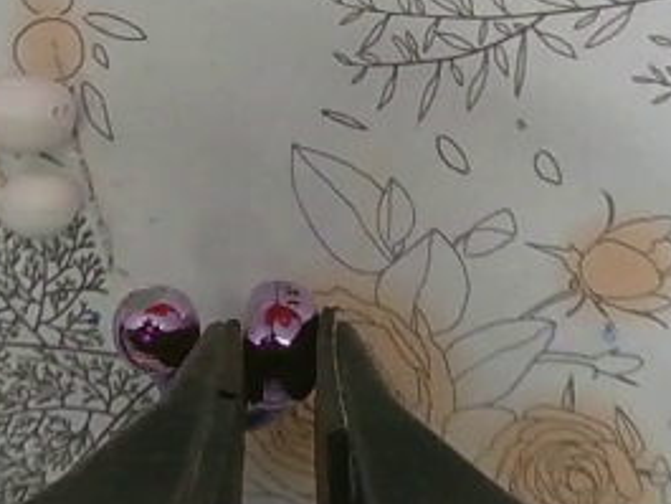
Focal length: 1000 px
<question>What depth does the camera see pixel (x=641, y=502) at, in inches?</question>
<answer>Depth: 6.8in.</answer>
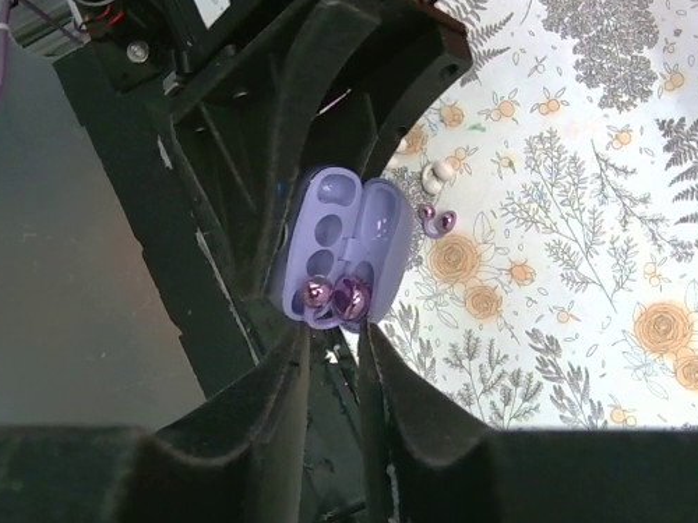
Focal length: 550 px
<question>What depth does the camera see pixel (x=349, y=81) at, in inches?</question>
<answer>Depth: 8.9in.</answer>
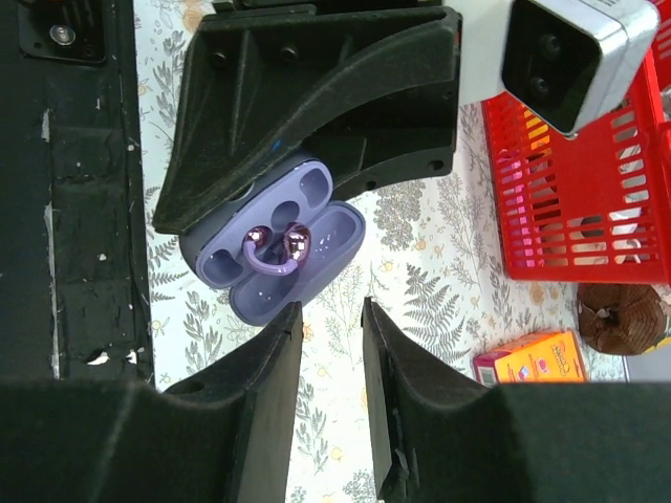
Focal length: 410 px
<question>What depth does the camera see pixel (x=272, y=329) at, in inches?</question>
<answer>Depth: 4.4in.</answer>
